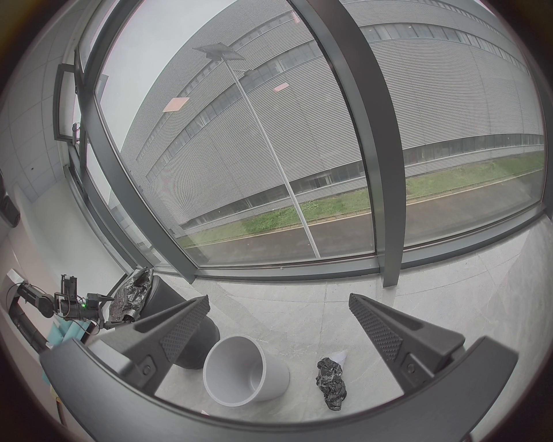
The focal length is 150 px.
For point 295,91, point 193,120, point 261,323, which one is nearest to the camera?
point 295,91

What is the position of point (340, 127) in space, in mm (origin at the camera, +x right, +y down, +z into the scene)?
(198, -292, 392)

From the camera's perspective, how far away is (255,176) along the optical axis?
57.1 cm

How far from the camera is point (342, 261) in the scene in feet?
2.26

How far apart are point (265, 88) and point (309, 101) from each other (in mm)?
145

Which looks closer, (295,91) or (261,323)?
(295,91)

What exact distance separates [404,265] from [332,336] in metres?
0.44

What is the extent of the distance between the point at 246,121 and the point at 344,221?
533 mm

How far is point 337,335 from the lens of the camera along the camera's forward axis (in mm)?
466

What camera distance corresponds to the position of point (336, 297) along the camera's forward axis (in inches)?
23.70

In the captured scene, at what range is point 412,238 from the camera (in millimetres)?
517

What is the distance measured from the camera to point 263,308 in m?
0.72

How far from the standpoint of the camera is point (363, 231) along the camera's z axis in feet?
1.90

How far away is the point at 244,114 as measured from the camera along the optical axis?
0.44 metres

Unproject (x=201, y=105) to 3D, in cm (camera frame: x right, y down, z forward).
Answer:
(-29.0, -45.2, 44.4)

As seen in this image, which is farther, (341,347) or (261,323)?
(261,323)

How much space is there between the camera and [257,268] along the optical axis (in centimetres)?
93.2

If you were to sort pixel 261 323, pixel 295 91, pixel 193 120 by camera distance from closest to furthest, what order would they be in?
pixel 295 91 → pixel 193 120 → pixel 261 323

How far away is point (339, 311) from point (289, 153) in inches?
25.90

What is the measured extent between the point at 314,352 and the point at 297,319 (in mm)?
168

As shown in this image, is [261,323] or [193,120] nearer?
[193,120]

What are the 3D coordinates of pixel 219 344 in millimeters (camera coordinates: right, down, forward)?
(-194, 417, 402)

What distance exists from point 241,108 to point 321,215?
50.1 cm
